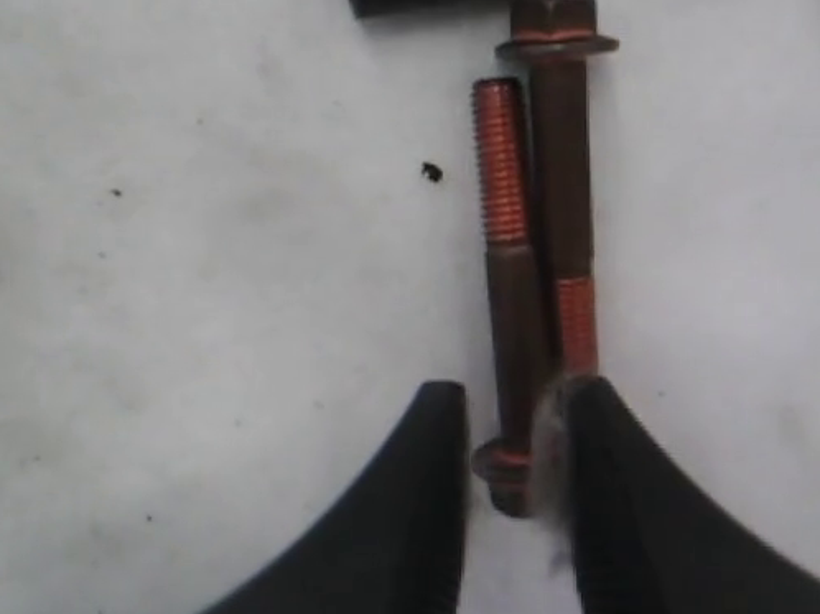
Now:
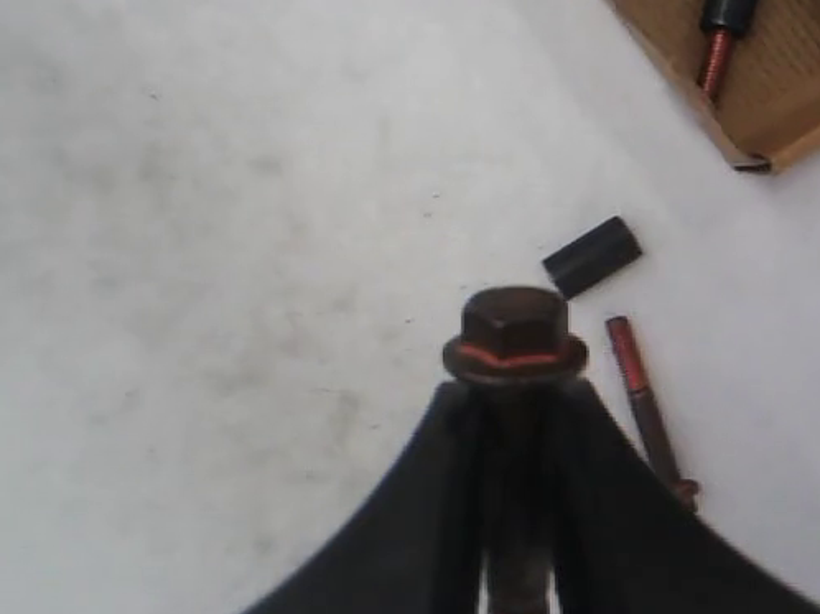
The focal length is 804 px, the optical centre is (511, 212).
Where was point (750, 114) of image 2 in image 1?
out of view
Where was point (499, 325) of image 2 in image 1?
moved
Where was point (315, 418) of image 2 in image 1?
out of view
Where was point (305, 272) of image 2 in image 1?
out of view
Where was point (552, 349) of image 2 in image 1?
moved
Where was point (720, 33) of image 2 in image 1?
out of view
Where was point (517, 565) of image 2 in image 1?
moved
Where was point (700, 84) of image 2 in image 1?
out of view
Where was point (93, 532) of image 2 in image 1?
out of view
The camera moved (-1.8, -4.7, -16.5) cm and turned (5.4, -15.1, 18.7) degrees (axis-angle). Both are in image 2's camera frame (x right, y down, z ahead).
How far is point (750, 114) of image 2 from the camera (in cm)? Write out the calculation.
Same point in image 1: out of view, so can't triangulate
Depth by eye ≈ 30.0 cm
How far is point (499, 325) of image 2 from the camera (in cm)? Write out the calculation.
Same point in image 1: it moved, so can't triangulate
Depth by eye ≈ 10.9 cm
